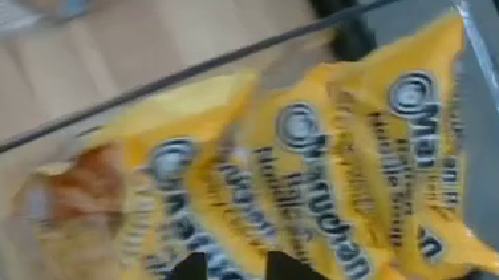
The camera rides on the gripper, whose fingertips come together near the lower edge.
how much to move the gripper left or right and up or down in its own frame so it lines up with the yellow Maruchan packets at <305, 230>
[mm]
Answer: right 41 mm and down 30 mm
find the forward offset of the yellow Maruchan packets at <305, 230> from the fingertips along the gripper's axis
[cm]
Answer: ~9 cm
